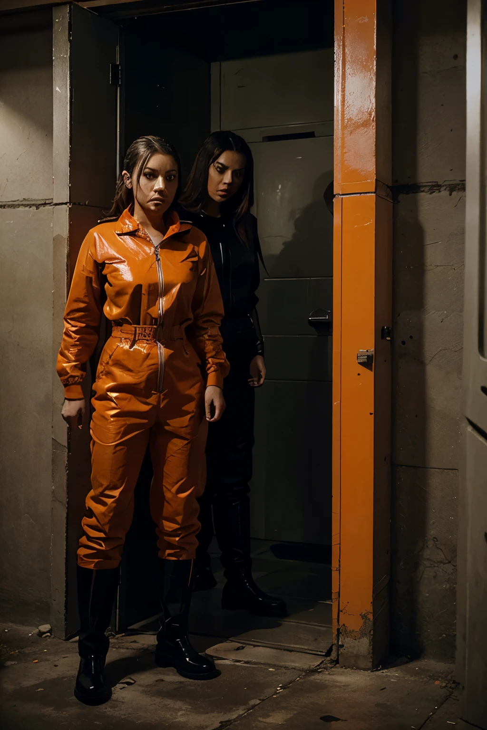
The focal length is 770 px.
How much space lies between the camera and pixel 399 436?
9.30 feet

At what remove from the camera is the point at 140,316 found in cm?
264

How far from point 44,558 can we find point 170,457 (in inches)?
34.9

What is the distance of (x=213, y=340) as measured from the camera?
285 centimetres

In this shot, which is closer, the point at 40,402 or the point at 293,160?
the point at 40,402

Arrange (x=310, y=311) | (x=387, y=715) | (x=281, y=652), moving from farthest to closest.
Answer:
1. (x=310, y=311)
2. (x=281, y=652)
3. (x=387, y=715)

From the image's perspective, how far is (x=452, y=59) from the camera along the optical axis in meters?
2.71

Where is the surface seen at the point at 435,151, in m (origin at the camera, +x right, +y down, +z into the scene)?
(0.68, -0.76, 2.75)

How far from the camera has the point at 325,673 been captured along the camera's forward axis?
2717mm

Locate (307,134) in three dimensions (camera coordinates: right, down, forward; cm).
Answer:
(34, -120, 402)

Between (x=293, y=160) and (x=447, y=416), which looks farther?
(x=293, y=160)

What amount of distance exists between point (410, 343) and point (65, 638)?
177 cm

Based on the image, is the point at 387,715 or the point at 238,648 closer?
the point at 387,715

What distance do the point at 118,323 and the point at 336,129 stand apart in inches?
40.3

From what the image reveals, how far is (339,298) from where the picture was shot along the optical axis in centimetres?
274

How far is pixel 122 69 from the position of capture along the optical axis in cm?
318

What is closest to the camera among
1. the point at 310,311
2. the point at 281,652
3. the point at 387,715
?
the point at 387,715

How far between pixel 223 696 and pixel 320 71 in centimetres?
302

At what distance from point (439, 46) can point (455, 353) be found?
3.56 ft

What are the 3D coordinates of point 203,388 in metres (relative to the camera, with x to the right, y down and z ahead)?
(-0.14, 0.08, 2.78)

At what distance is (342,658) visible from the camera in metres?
2.76

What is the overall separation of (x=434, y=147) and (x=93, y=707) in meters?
2.22

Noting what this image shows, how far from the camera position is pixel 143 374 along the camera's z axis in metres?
2.60
